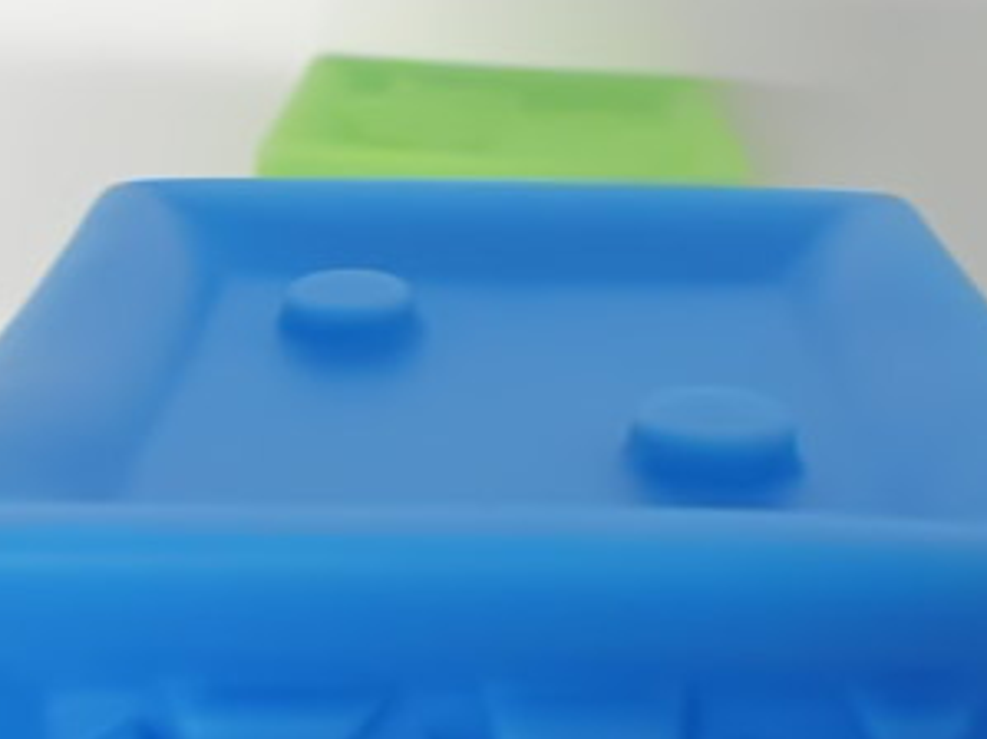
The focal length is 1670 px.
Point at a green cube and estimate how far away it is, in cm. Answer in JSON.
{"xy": [364, 117], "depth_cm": 20.4}
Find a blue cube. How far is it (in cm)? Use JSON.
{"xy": [519, 611], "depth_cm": 6.9}
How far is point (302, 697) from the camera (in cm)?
6.9
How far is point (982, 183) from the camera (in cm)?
23.0
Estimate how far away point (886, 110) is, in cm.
22.8
